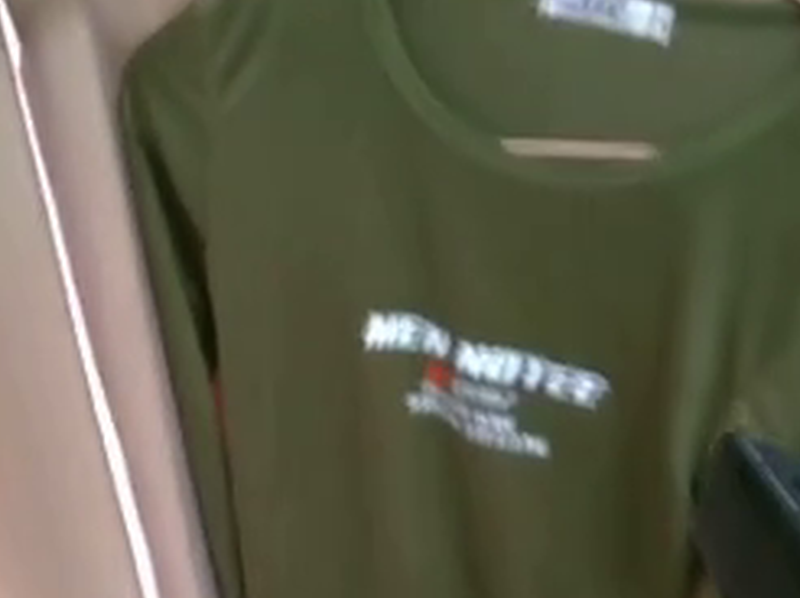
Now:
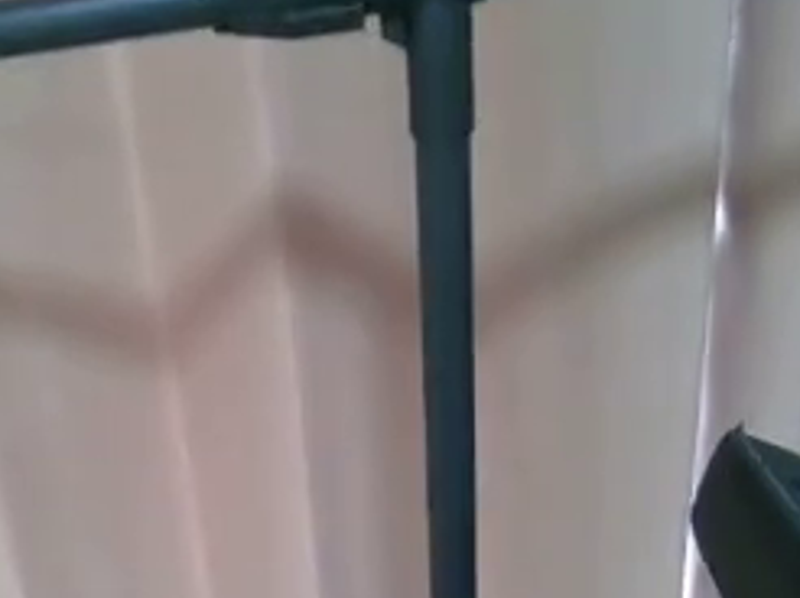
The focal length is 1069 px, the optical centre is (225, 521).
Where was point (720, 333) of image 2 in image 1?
[42, 141]
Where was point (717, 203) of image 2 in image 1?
[2, 19]
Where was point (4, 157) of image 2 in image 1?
out of view
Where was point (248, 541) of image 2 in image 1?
out of view
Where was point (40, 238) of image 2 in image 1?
out of view
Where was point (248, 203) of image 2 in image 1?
out of view
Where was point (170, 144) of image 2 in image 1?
out of view
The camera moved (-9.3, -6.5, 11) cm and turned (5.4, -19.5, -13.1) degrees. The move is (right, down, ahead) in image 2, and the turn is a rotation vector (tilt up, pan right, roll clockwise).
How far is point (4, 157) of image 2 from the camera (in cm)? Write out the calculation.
In image 1: out of view, so can't triangulate
Depth by eye ≈ 52.3 cm
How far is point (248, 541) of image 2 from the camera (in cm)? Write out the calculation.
In image 1: out of view, so can't triangulate
Depth by eye ≈ 65.3 cm
